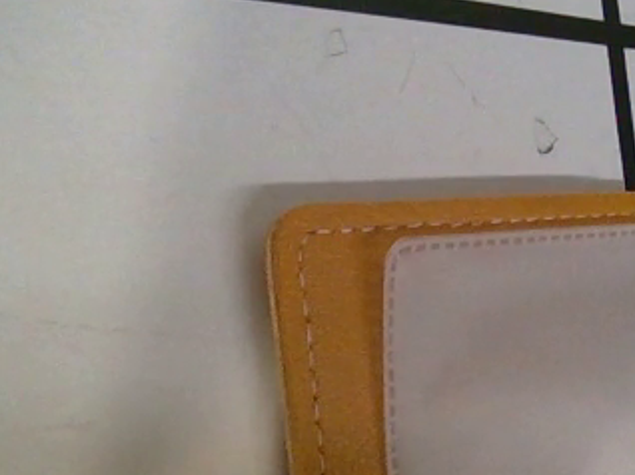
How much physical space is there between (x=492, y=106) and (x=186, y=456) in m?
0.064

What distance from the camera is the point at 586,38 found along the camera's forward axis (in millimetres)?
124

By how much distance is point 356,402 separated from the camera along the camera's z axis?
92mm

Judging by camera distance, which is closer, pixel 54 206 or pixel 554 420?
pixel 54 206

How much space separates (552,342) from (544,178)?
2.5cm

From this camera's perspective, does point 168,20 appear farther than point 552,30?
No

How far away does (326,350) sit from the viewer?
3.63 inches

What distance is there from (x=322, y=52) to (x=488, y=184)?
1.14 inches

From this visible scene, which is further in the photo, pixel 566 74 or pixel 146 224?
pixel 566 74

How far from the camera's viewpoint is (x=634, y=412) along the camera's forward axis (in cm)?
11.0

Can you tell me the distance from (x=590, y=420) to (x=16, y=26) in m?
0.086

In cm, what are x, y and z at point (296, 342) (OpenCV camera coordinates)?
(-0.2, 1.2, 9.1)

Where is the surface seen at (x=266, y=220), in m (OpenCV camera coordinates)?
(-0.006, -0.002, 0.094)

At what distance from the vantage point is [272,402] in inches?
3.57

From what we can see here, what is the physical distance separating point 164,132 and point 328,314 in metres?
0.027

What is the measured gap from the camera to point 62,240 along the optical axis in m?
0.084

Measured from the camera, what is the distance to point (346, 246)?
96 mm

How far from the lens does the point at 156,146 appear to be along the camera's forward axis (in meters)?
0.090

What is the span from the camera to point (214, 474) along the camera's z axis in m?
0.086

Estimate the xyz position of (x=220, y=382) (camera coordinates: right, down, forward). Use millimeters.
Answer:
(-11, 16, 89)

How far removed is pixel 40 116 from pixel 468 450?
0.062 m
